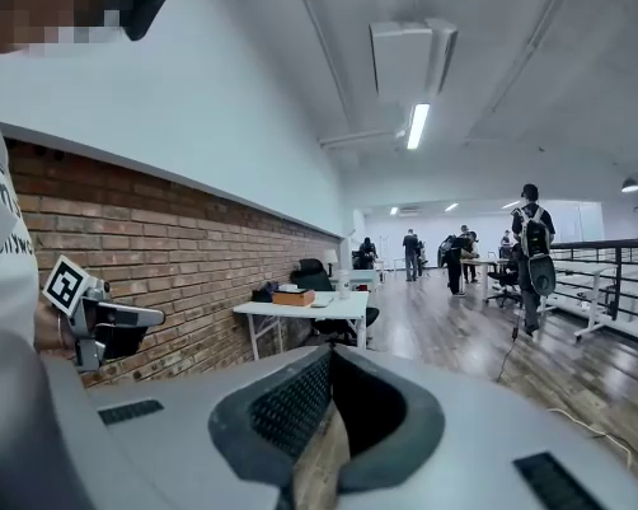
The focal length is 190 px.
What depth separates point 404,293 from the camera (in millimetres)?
4222

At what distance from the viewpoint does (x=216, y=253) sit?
1081mm

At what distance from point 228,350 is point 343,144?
3.045m

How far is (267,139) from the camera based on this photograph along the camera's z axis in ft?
4.478

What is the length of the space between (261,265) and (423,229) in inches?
213.84

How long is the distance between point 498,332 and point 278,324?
2507 millimetres

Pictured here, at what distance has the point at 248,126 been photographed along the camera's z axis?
113.8cm

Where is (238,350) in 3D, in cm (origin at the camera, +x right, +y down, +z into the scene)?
(-54.1, 63.1, 116.8)

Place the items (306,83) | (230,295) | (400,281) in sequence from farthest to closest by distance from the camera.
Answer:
(400,281) → (306,83) → (230,295)

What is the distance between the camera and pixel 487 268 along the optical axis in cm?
291.4

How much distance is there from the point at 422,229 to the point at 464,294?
2610 mm

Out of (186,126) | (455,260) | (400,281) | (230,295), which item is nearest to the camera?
(186,126)

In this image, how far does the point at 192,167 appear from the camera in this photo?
2.516ft

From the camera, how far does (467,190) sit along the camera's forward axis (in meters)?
3.421

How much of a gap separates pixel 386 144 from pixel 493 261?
307.3 cm

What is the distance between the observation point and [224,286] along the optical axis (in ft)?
3.684

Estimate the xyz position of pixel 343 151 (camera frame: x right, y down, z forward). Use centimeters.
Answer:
(46.5, -202.4, 347.0)

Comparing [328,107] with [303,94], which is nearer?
[303,94]

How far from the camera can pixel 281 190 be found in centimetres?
158.5

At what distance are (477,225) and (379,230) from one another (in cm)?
300.7

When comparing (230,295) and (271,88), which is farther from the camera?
(271,88)

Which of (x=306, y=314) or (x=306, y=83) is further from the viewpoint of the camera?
(x=306, y=83)

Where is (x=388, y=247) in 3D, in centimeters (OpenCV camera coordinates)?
(216.6, -23.5, 577.3)
